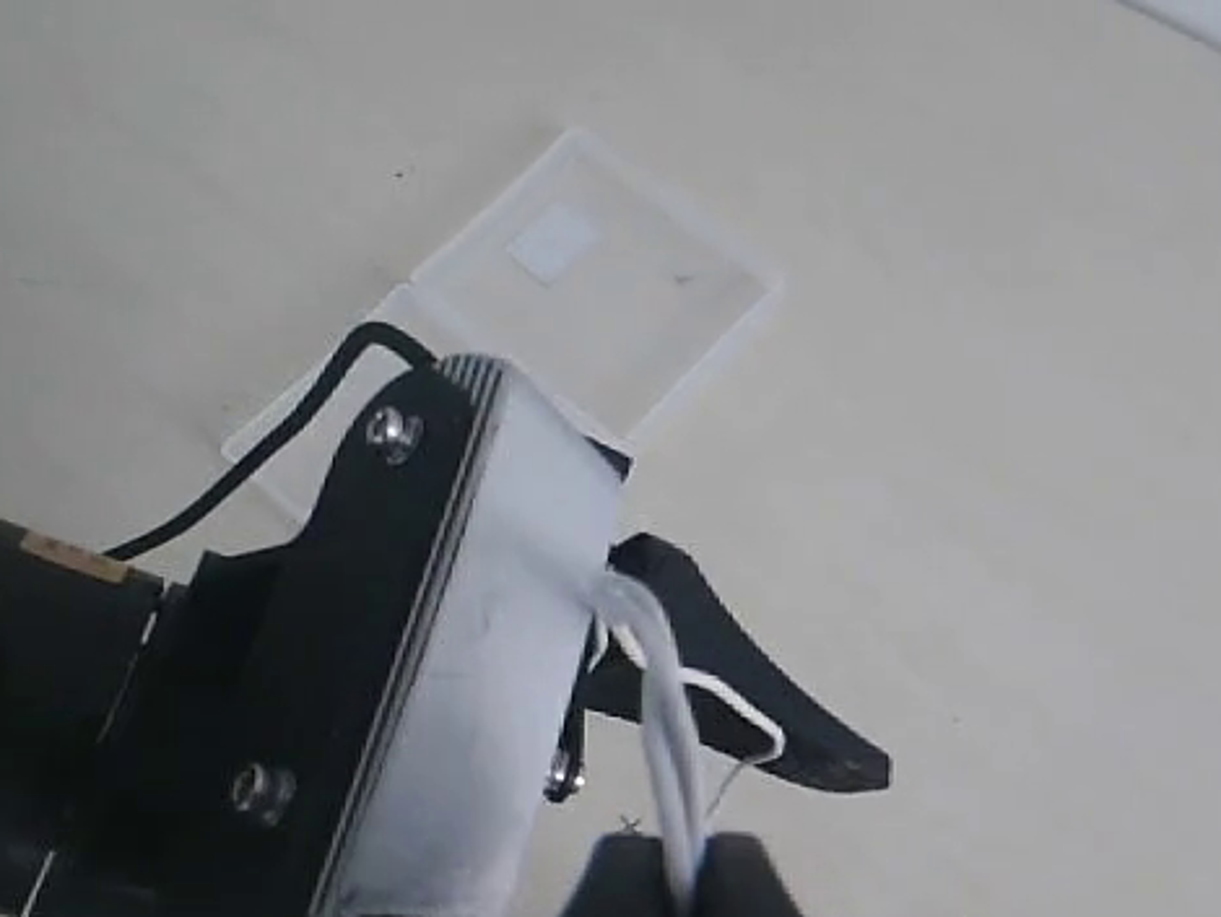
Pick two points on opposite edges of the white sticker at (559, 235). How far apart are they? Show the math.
True span: about 3.3 cm
Opposite edges: (527, 268), (582, 213)
Apparent span = sqrt((582 - 527)^2 + (268 - 213)^2) = 78 px
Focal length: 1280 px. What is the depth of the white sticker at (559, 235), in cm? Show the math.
Depth = focal length * true span / apparent span = 1280 * 3.3 / 78 = 54.2 cm
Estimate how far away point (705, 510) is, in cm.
47.9
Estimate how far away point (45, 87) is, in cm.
58.1
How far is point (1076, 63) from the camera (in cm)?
54.3
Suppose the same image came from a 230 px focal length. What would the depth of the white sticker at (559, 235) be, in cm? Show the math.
Depth = focal length * true span / apparent span = 230 * 3.3 / 78 = 9.7 cm
